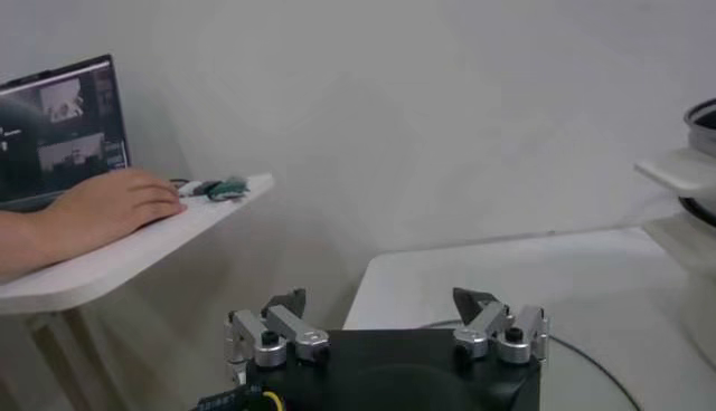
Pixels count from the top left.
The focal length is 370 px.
[INFO] the surface at column 143, row 316 or the surface at column 369, row 223 nearer camera: the surface at column 369, row 223
[INFO] camera proximity the surface at column 66, row 368 vs the surface at column 176, row 20: the surface at column 176, row 20
[INFO] distance camera to the surface at column 256, row 132: 69.4 cm
[INFO] distance the surface at column 256, row 132 to the surface at column 405, row 105: 28.4 cm
[INFO] the surface at column 338, row 201 z distance from camera: 70.2 cm
